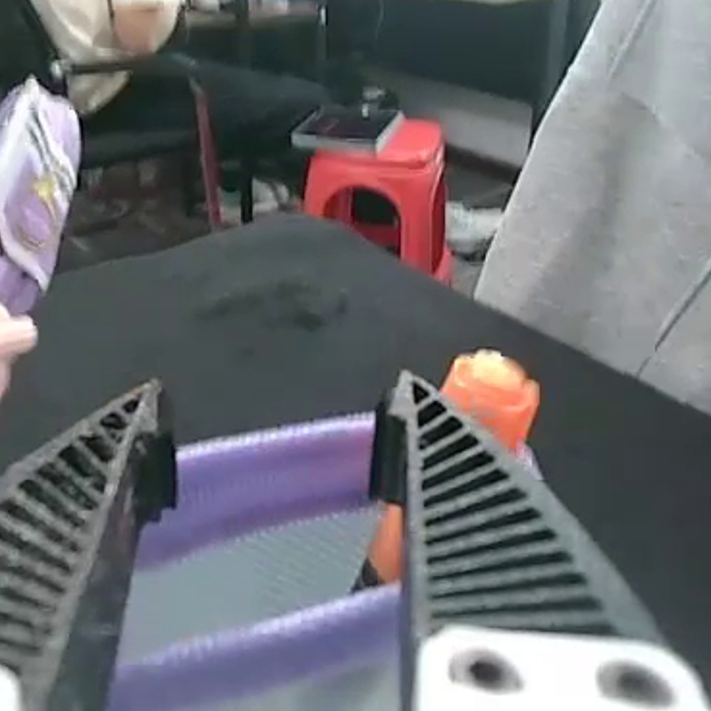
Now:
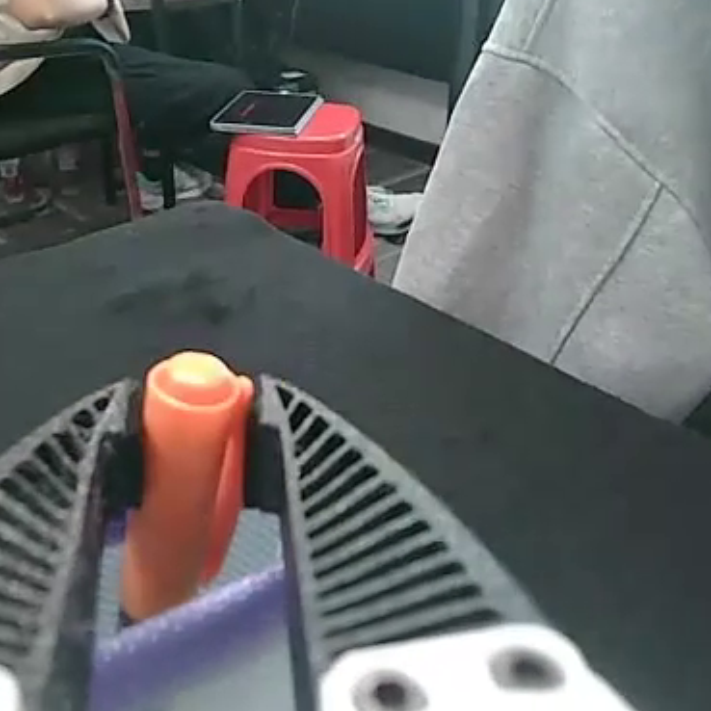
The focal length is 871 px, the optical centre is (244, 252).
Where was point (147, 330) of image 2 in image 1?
[235, 336]
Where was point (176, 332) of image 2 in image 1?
[270, 338]
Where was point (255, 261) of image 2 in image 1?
[338, 274]
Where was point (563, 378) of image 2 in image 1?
[643, 399]
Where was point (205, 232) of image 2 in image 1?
[296, 243]
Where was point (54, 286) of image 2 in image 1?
[148, 291]
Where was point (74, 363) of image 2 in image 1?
[166, 363]
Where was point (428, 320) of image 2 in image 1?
[508, 337]
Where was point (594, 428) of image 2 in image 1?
[673, 449]
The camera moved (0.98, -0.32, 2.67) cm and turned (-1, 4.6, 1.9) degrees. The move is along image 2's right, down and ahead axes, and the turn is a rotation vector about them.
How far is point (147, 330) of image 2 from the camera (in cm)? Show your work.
Same point in image 1: (235, 336)
Lens distortion: small
Without the rotation = (235, 336) rotated by (1, -4.6, -1.9) degrees = (167, 322)
Shift in x = 167 - 147 = 20 px
Pixels from centre = 167 - 244 = -77 px
Depth = (focal length × move right - pixels from centre × move ahead) / shift = (871 × 0.98 - (-77) × 2.67) / 20 = (853.58 - (-205.59)) / 20 = 1059.17 / 20 = 53.0 cm
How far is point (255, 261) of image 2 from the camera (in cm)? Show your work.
Same point in image 1: (338, 274)
Lens distortion: small
Without the rotation = (338, 274) rotated by (1, -4.6, -1.9) degrees = (268, 257)
Shift in x = 268 - 255 = 13 px
Pixels from centre = 268 - 244 = 24 px
Depth = (focal length × move right - pixels from centre × move ahead) / shift = (871 × 0.98 - 24 × 2.67) / 13 = (853.58 - 64.08) / 13 = 789.5 / 13 = 60.7 cm
